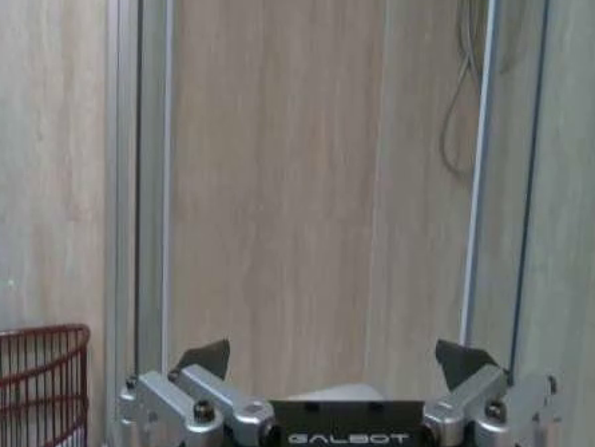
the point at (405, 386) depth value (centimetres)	128.0
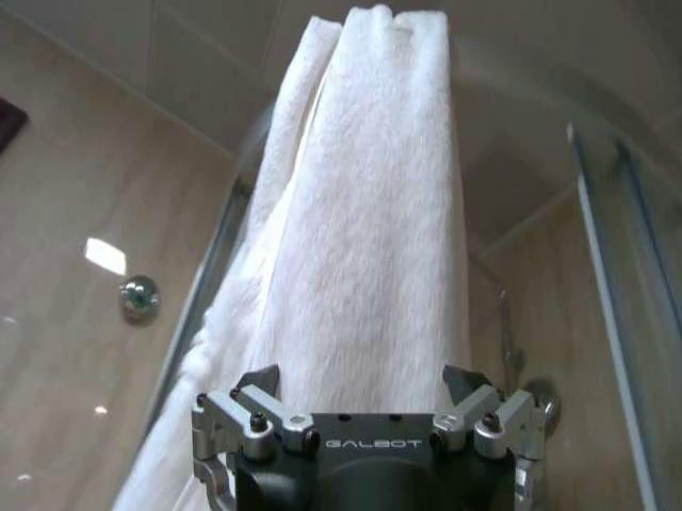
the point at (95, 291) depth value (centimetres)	83.1
